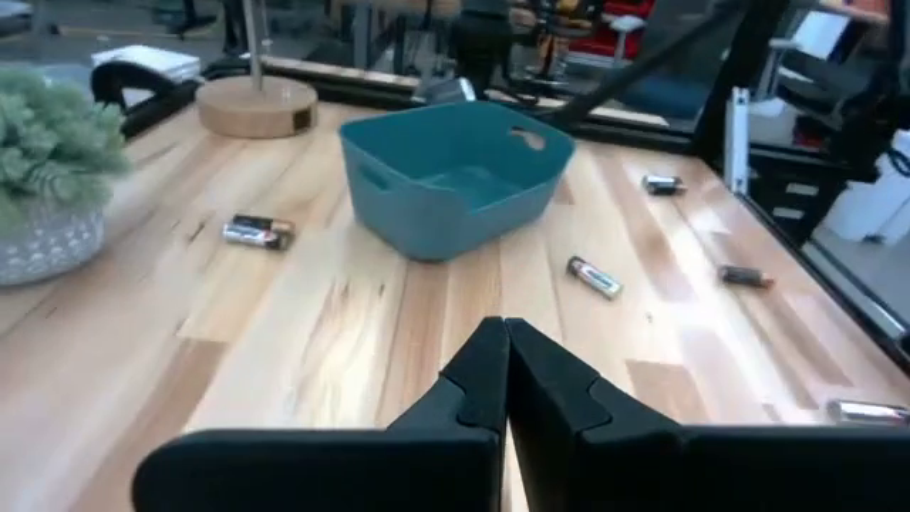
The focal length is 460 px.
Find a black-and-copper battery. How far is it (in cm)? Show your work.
Position in the image: (661, 185)
Edge pixels: (643, 185), (684, 185)
Size in the image = 684 − 643 = 41 px
Physical size ≈ 5.2 cm
Distance from the camera = focal length × physical size / size in the image = 460 × 5.2 / 41 = 58.3 cm
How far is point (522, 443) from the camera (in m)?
0.082
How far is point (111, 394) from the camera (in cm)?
24.8
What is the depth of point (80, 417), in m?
0.235
